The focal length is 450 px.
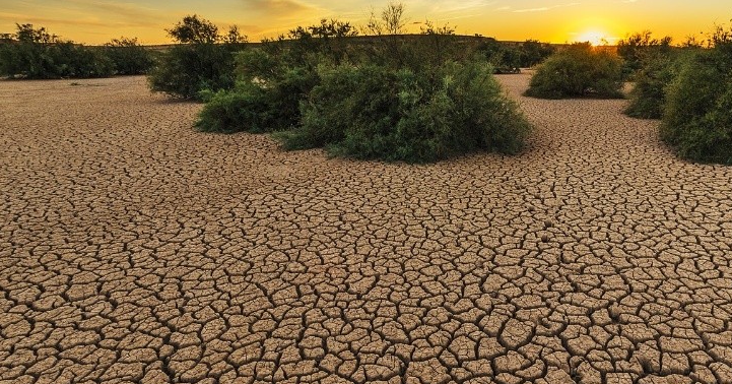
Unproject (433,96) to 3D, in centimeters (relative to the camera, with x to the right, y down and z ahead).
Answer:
(141, -195, 892)

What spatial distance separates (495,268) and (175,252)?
11.1ft

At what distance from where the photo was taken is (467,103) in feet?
28.5

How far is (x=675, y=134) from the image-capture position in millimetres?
8076

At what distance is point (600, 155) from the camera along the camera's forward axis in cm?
804

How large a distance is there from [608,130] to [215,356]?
10.1 m

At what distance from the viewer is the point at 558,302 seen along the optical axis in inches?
146

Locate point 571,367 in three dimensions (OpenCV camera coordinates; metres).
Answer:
(1.42, 1.21, 2.98)

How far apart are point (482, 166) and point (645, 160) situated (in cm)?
309

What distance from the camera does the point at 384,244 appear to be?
202 inches

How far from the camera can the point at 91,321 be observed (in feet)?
13.9

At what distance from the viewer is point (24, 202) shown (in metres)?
7.26

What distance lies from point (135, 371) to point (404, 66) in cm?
810

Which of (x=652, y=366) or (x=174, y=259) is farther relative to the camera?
(x=174, y=259)

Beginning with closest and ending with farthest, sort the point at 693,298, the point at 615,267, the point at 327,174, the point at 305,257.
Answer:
the point at 693,298 → the point at 615,267 → the point at 305,257 → the point at 327,174

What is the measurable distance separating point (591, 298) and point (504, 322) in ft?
2.83

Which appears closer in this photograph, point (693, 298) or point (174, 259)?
point (693, 298)

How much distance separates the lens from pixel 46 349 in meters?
3.92

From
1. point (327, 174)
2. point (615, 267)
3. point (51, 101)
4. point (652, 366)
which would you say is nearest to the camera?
point (652, 366)

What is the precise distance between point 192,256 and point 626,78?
774 inches

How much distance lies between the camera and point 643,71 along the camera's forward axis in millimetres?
12486

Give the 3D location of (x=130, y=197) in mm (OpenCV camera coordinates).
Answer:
(-3197, 34, 7269)

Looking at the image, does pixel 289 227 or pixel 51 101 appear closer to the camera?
pixel 289 227
